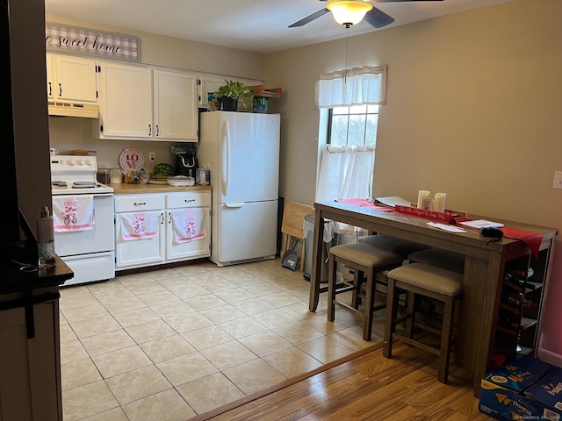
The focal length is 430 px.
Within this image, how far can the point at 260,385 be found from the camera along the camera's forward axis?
2.47 meters

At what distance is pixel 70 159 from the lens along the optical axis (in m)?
4.01

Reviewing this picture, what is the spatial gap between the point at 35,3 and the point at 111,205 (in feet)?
7.89

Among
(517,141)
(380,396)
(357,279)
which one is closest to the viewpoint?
(380,396)

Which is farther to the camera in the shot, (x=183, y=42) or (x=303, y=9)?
(x=183, y=42)

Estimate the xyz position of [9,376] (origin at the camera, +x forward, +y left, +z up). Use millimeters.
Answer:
(1488, 944, -578)

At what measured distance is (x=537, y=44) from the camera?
278 centimetres

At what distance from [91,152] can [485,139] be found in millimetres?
3592

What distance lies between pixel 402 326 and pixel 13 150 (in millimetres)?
2814

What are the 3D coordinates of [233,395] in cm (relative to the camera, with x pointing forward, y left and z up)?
(237, 26, -102)

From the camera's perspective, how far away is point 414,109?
139 inches

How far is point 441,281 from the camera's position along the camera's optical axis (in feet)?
8.45

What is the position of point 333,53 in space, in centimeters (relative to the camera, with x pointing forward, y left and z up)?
(423, -52, 155)

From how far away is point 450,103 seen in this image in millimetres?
3297

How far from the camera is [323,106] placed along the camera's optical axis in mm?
4309

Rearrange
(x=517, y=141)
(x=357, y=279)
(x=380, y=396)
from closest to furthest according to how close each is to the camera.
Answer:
(x=380, y=396) → (x=517, y=141) → (x=357, y=279)

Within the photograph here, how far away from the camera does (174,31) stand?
4207mm

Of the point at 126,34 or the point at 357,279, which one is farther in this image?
the point at 126,34

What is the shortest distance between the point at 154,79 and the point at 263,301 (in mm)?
2507

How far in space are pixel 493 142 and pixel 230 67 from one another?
3.02 meters

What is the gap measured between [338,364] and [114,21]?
354cm

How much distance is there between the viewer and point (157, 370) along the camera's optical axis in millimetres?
2594

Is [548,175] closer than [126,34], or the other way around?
[548,175]
